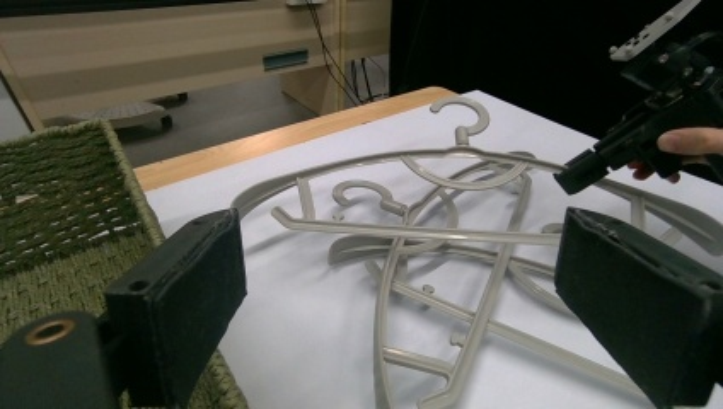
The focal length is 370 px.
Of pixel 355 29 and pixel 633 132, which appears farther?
pixel 355 29

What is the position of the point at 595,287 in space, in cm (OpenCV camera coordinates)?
(5.2, 1.9, 8.2)

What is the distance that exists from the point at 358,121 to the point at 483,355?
0.437 metres

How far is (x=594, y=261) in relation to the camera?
8.2 centimetres

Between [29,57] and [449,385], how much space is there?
4.668ft

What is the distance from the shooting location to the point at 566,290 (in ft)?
0.304

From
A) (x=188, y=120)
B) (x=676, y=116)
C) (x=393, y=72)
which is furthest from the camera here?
(x=188, y=120)

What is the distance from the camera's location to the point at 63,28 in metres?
1.082

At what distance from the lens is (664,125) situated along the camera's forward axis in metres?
0.285

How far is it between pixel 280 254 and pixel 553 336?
249 millimetres

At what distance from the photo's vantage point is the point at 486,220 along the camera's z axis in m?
0.413

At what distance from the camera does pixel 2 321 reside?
0.277 metres

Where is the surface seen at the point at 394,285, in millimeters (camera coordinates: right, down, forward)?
(28, 69, 315)

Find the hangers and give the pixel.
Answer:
(444,230)

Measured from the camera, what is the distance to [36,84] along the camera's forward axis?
3.634ft

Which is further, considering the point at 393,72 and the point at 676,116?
the point at 393,72

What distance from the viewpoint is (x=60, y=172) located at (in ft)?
0.995

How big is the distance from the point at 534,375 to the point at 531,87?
117.7cm
